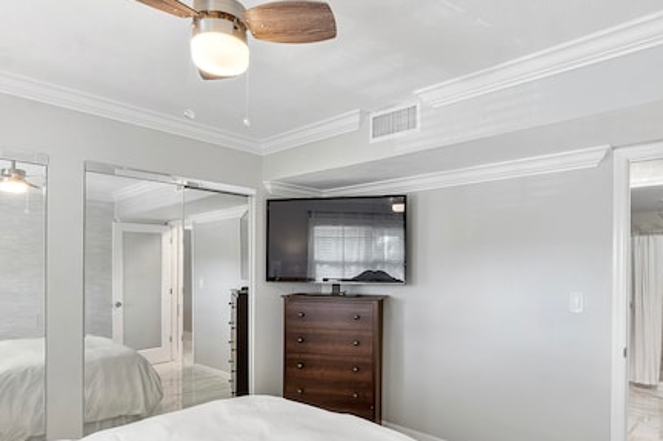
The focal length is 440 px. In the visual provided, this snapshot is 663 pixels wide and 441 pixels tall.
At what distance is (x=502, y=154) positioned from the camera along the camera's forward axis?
2.73m

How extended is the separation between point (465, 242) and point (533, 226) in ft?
1.68

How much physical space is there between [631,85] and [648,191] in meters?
2.52

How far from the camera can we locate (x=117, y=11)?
2.00 m

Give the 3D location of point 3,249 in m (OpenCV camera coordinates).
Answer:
(-1.83, 0.18, 2.63)

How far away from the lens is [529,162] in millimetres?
2826

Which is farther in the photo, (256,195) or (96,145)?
(256,195)

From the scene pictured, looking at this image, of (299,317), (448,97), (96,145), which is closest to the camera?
(448,97)

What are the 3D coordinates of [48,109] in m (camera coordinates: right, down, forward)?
(-1.66, -0.64, 2.83)

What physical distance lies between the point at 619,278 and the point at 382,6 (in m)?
1.98

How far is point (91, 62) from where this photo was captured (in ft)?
8.10

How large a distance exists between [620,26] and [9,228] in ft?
10.7

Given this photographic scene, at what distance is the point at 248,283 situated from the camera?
3.73 metres

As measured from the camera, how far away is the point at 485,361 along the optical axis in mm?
2989

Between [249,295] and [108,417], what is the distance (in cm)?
132

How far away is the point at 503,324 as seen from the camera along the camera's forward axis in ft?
9.56

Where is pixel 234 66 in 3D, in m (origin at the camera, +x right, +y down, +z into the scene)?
(-0.33, -0.53, 1.63)

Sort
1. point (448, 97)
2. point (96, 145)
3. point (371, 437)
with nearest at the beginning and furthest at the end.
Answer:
point (371, 437) < point (448, 97) < point (96, 145)

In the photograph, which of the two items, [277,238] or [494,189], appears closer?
[494,189]

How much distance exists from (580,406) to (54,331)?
3.24 m

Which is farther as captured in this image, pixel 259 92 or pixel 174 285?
pixel 174 285

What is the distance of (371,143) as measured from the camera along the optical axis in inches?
115

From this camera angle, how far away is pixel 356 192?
13.0 ft
